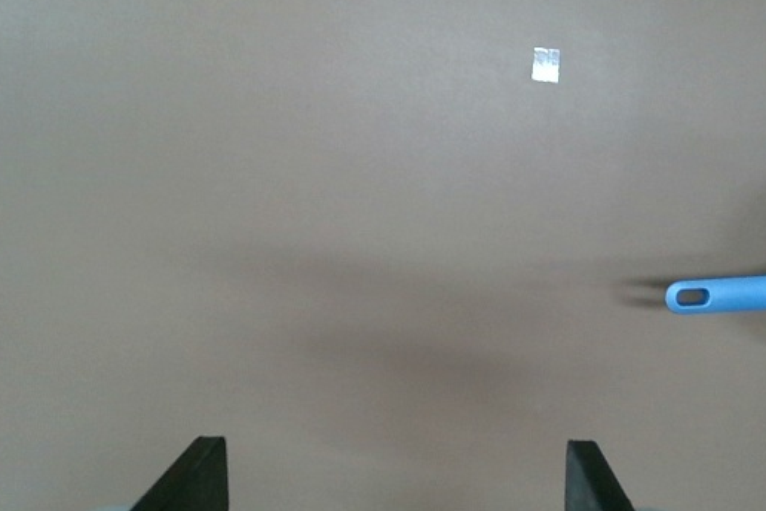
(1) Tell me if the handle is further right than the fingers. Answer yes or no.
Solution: yes
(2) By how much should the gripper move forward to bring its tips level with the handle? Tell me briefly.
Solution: That'd be 32.0 centimeters.
